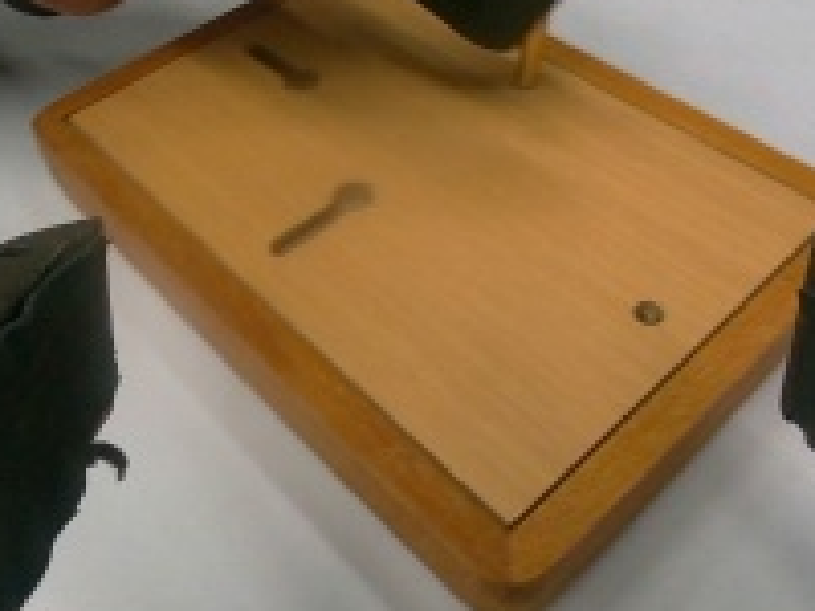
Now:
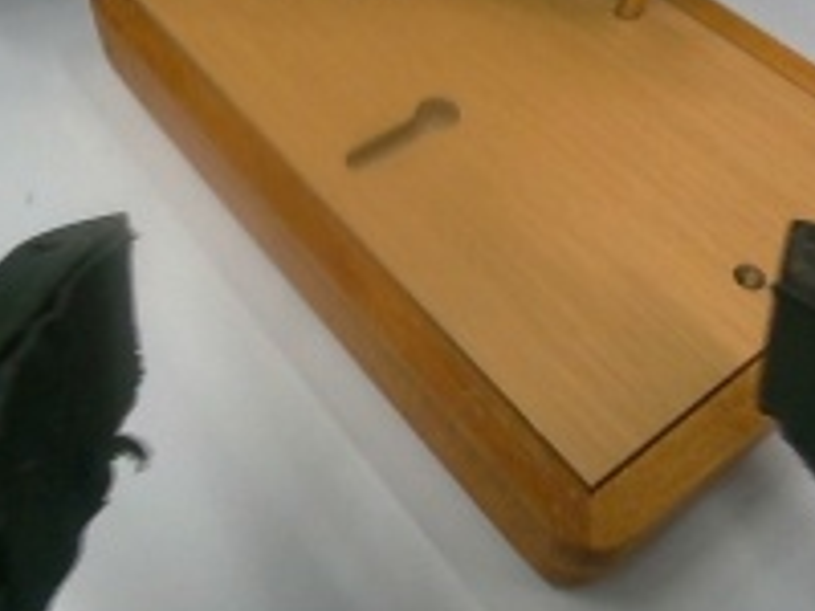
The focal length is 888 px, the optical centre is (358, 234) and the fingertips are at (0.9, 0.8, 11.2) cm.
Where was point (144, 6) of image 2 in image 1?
[80, 128]
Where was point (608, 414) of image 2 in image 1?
[523, 455]
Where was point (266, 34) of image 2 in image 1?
[193, 141]
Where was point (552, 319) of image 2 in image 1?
[467, 374]
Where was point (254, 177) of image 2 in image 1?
[187, 273]
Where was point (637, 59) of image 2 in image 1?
[535, 124]
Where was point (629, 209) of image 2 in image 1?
[535, 264]
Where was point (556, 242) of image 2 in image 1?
[468, 302]
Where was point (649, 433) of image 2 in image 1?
[562, 469]
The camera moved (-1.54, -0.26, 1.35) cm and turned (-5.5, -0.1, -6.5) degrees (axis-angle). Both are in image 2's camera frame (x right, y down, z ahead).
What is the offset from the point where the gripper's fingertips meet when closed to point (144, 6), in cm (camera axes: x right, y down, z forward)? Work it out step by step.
Match in image 1: (80, 128)
Lens distortion: small
Without the rotation = (80, 128) rotated by (5.5, 0.1, 6.5) degrees = (96, 9)
Parallax in x = 96 - 144 = -48 px
Pixels from centre = 96 - 358 = -262 px
Depth = (focal length · move right - pixels from centre · move ahead) / parallax = (888 · (-1.54) - (-262) · 1.35) / (-48) = (-1367.52 - (-353.7)) / (-48) = -1013.82 / (-48) = 21.1 cm
Right of the camera = (x - centre x) · depth / focal length = (144 - 358) · 21.1 / 888 = -5.1 cm
Down from the camera = (y - centre y) · depth / focal length = (6 - 234) · 21.1 / 888 = -5.4 cm
Offset = (right, down, depth) - fingertips = (-5.1, -5.4, 21.1) - (0.9, 0.8, 11.2) = (-6.0, -6.2, 9.9) cm
If I closed now, would that point be between the fingertips? no
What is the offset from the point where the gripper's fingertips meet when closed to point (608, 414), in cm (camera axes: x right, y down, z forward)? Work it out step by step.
Match in image 1: (523, 455)
Lens distortion: small
Without the rotation = (523, 455) rotated by (5.5, 0.1, 6.5) degrees = (501, 383)
Parallax in x = 501 - 608 = -107 px
Pixels from centre = 501 - 358 = 143 px
Depth = (focal length · move right - pixels from centre · move ahead) / parallax = (888 · (-1.54) - 143 · 1.35) / (-107) = (-1367.52 - 193.05) / (-107) = -1560.57 / (-107) = 14.6 cm
Right of the camera = (x - centre x) · depth / focal length = (608 - 358) · 14.6 / 888 = 4.1 cm
Down from the camera = (y - centre y) · depth / focal length = (414 - 234) · 14.6 / 888 = 3.0 cm
Offset = (right, down, depth) - fingertips = (4.1, 3.0, 14.6) - (0.9, 0.8, 11.2) = (3.2, 2.2, 3.4) cm
If I closed now, would that point be between the fingertips? no
